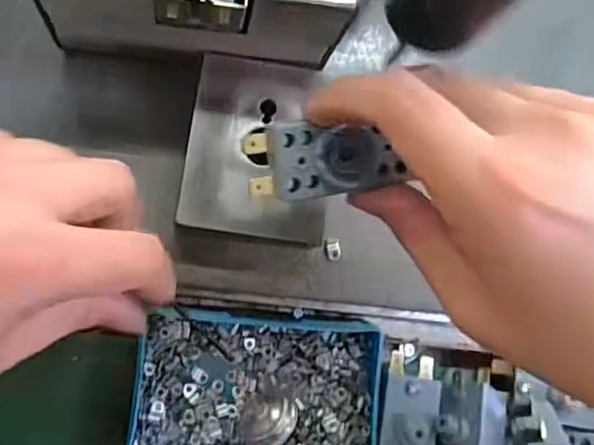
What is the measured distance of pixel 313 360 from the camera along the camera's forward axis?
30.6 centimetres

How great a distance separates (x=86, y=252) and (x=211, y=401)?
14.9cm

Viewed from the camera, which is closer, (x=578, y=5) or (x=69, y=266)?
(x=69, y=266)

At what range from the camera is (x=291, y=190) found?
20.9cm

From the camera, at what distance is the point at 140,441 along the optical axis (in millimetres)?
290

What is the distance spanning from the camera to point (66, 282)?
6.86 inches

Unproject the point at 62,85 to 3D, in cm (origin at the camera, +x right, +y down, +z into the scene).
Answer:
(-11.4, -6.6, 27.8)

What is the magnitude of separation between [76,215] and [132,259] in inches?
0.90

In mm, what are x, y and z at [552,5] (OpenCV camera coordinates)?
(143, -123, 339)

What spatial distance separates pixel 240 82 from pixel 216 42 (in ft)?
0.069

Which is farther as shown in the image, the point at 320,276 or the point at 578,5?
the point at 578,5

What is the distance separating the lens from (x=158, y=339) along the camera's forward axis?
293mm

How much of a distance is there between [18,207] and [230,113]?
120 mm

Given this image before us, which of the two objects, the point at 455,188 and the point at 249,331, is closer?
the point at 455,188

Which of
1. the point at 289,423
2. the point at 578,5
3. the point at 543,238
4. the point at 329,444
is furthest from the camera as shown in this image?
the point at 578,5

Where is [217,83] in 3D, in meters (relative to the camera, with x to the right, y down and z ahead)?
(-0.037, -0.064, 0.267)

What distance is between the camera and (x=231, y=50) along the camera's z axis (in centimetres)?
26.7

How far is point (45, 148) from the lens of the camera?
0.670 ft

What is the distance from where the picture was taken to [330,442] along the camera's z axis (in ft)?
0.986

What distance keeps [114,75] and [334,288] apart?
0.486ft

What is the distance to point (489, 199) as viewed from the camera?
0.159 metres

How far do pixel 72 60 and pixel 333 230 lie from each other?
5.92 inches

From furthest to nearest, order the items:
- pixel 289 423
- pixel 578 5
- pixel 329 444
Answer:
pixel 578 5
pixel 329 444
pixel 289 423
